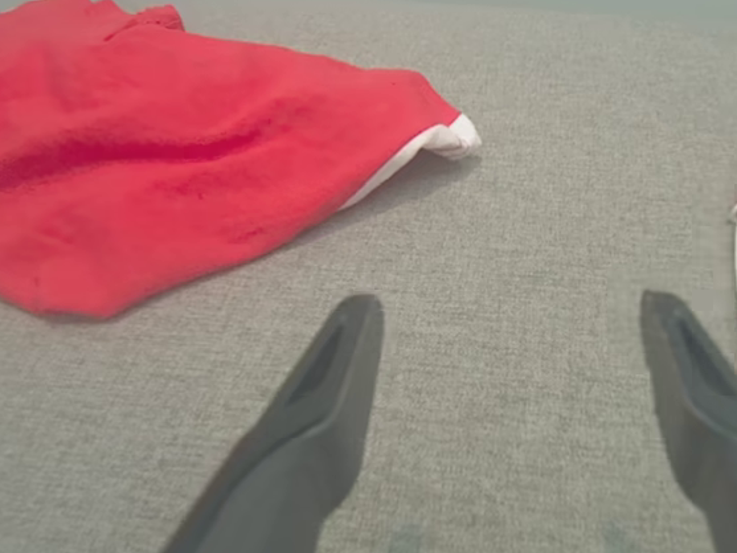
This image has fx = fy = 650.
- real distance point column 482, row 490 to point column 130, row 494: 8.3 cm.
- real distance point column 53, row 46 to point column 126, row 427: 14.3 cm.
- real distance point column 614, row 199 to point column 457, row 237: 5.8 cm.
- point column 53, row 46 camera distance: 24.9 cm.
